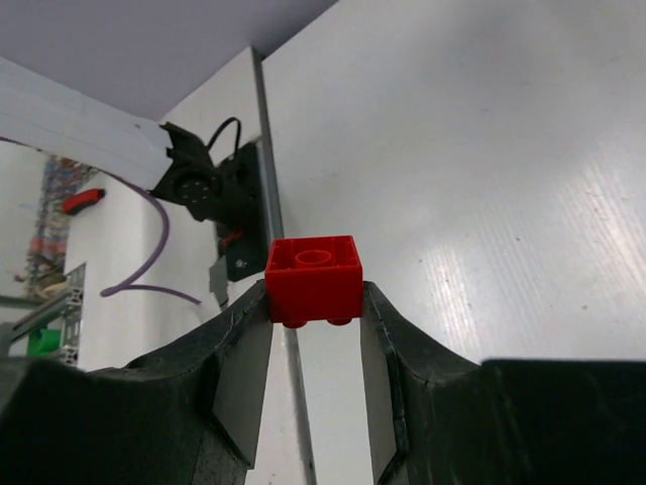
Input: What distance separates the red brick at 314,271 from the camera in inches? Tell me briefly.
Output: Approximately 5.1 in.
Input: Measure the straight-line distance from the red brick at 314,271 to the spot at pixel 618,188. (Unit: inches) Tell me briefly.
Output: Around 11.7 in.
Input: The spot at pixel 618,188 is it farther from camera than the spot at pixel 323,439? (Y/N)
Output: N
